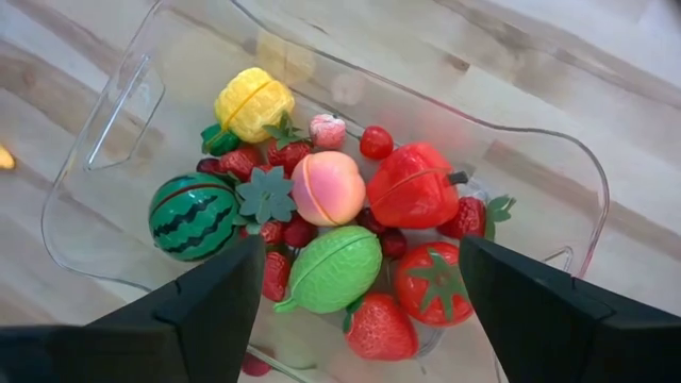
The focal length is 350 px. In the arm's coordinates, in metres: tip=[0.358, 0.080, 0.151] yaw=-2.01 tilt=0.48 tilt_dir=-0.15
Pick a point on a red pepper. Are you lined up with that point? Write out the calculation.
Red pepper: pixel (413, 186)
Spot straight below the gripper: (383, 237)
Gap right in the image ≈ 0.020 m
Gap up in the image ≈ 0.033 m
Image right, in the arm's axes = (cos(yaw), sin(yaw)) = (cos(-2.01), sin(-2.01)) = (-0.425, -0.905)
Image up, in the arm's axes = (-sin(yaw), cos(yaw)) = (0.905, -0.425)
Move = gap right · image right + gap up · image up = 0.020 · (-0.425, -0.905) + 0.033 · (0.905, -0.425) = (0.021, -0.032) m
Goal = tip + move = (0.358, 0.080) + (0.021, -0.032) = (0.379, 0.048) m
Length of the move = √(0.021² + (-0.032)²) = 0.038 m
Lined up (within 0.02 m)? 0.038 ≥ 0.02, so no
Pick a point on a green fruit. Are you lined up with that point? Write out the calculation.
Green fruit: pixel (335, 267)
Spot straight below the gripper: (383, 237)
Gap right in the image ≈ -0.030 m
Gap up in the image ≈ -0.019 m
Image right, in the arm's axes = (cos(yaw), sin(yaw)) = (cos(-2.01), sin(-2.01)) = (-0.425, -0.905)
Image up, in the arm's axes = (-sin(yaw), cos(yaw)) = (0.905, -0.425)
Move = gap right · image right + gap up · image up = -0.030 · (-0.425, -0.905) + (-0.019) · (0.905, -0.425) = (-0.004, 0.035) m
Goal = tip + move = (0.358, 0.080) + (-0.004, 0.035) = (0.354, 0.115) m
Length of the move = √((-0.004)² + 0.035²) = 0.035 m
Lined up (within 0.02 m)? 0.035 ≥ 0.02, so no
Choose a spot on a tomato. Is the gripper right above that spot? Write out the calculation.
Tomato: pixel (437, 283)
Spot straight below the gripper: (383, 237)
Gap right in the image ≈ 0.034 m
Gap up in the image ≈ -0.027 m
Image right, in the arm's axes = (cos(yaw), sin(yaw)) = (cos(-2.01), sin(-2.01)) = (-0.425, -0.905)
Image up, in the arm's axes = (-sin(yaw), cos(yaw)) = (0.905, -0.425)
Move = gap right · image right + gap up · image up = 0.034 · (-0.425, -0.905) + (-0.027) · (0.905, -0.425) = (-0.039, -0.019) m
Goal = tip + move = (0.358, 0.080) + (-0.039, -0.019) = (0.319, 0.061) m
Length of the move = √((-0.039)² + (-0.019)²) = 0.043 m
Lined up (within 0.02 m)? 0.043 ≥ 0.02, so no
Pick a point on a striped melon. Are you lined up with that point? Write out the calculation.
Striped melon: pixel (190, 217)
Spot straight below the gripper: (383, 237)
Gap right in the image ≈ -0.121 m
Gap up in the image ≈ 0.013 m
Image right, in the arm's axes = (cos(yaw), sin(yaw)) = (cos(-2.01), sin(-2.01)) = (-0.425, -0.905)
Image up, in the arm's axes = (-sin(yaw), cos(yaw)) = (0.905, -0.425)
Move = gap right · image right + gap up · image up = -0.121 · (-0.425, -0.905) + 0.013 · (0.905, -0.425) = (0.063, 0.104) m
Goal = tip + move = (0.358, 0.080) + (0.063, 0.104) = (0.421, 0.184) m
Length of the move = √(0.063² + 0.104²) = 0.122 m
Lined up (within 0.02 m)? 0.122 ≥ 0.02, so no
